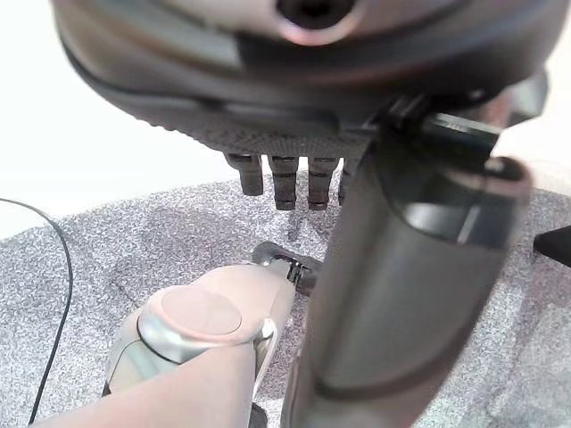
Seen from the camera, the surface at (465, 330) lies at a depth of 0.063 meters.
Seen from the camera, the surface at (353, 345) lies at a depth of 0.069 meters.
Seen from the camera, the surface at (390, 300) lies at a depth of 0.062 meters.
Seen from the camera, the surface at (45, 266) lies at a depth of 0.482 meters.
